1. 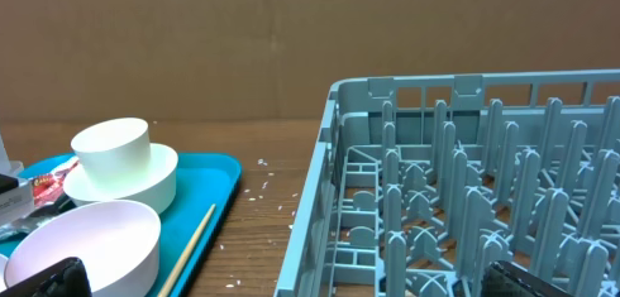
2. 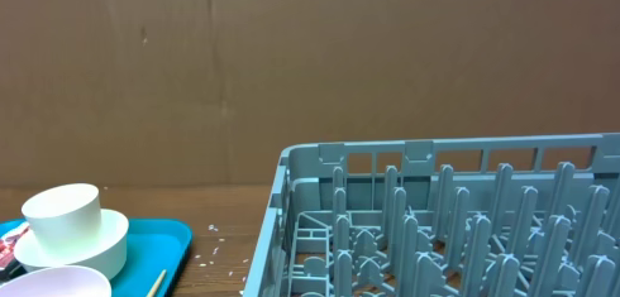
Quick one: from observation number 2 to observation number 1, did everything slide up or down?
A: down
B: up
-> B
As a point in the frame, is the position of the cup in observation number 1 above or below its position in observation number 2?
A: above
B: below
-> A
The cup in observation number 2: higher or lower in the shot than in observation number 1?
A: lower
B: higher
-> A
